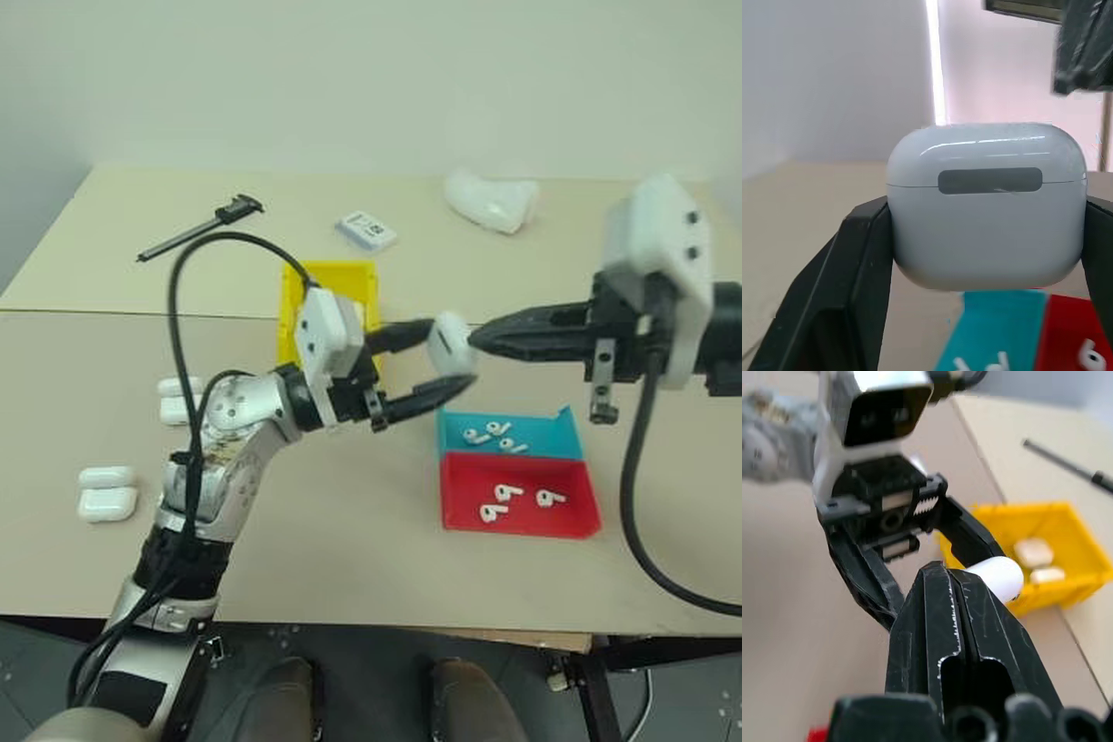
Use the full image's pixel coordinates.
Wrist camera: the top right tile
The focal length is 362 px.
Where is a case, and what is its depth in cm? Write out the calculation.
Position in the image: (987, 207)
Endpoints: (890, 208), (1085, 204)
Size in pixels = sqrt((1085 - 890)^2 + (208 - 204)^2) = 195 px
Real size: about 4.8 cm
Depth = focal length * real size / size in pixels = 362 * 4.8 / 195 = 8.9 cm
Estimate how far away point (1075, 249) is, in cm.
9.0
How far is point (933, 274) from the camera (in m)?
0.090
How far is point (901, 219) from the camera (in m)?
0.089
